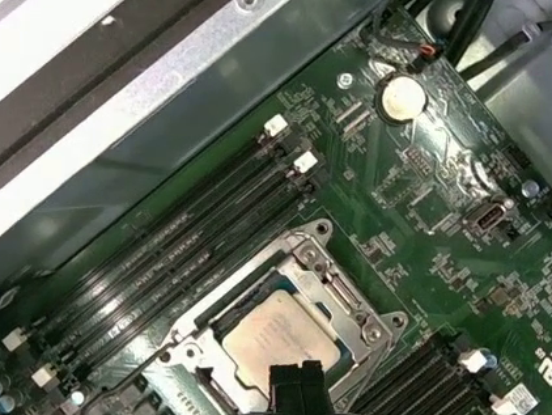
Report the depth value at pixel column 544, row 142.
10.2in
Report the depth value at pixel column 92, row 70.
3.5in
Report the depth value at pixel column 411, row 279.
9.6in
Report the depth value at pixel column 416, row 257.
9.6in
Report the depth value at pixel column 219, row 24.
3.6in
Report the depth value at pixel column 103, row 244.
9.4in
